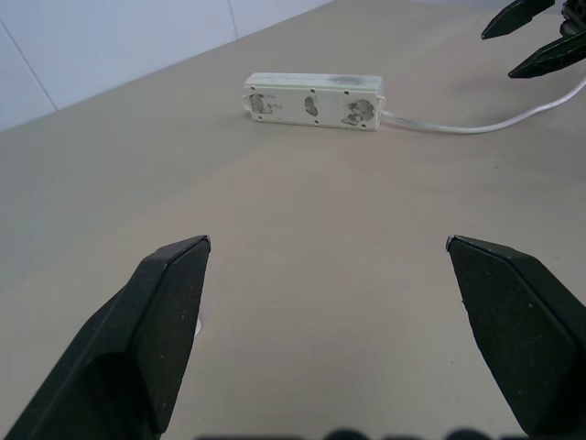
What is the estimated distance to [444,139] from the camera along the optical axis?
381mm

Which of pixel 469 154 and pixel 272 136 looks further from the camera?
pixel 272 136

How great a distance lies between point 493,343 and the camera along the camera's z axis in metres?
0.080

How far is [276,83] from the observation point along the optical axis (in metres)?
0.430

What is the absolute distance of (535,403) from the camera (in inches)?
2.63

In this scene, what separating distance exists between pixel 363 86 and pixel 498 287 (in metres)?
0.356

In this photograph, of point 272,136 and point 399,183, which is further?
point 272,136

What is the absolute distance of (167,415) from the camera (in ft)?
0.236

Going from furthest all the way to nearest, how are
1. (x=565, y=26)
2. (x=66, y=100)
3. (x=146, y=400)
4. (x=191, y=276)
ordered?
(x=66, y=100) > (x=565, y=26) > (x=191, y=276) > (x=146, y=400)

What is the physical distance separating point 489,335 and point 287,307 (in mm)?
190

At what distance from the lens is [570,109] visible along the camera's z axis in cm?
38.7

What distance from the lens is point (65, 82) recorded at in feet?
1.988

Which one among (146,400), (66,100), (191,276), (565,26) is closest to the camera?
(146,400)

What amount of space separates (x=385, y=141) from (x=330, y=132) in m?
0.067

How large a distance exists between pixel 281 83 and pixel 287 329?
301mm

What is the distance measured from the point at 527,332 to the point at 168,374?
0.232 ft

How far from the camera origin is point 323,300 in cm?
26.1

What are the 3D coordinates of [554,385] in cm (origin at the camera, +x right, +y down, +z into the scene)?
(4.6, 2.8, 6.2)

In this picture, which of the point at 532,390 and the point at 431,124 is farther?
the point at 431,124

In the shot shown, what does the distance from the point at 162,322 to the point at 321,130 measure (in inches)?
15.42

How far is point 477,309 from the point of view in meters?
0.087

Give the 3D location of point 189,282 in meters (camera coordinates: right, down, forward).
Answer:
(-0.024, 0.014, 0.085)

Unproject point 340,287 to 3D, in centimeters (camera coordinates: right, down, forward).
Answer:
(3.5, 4.8, 26.8)
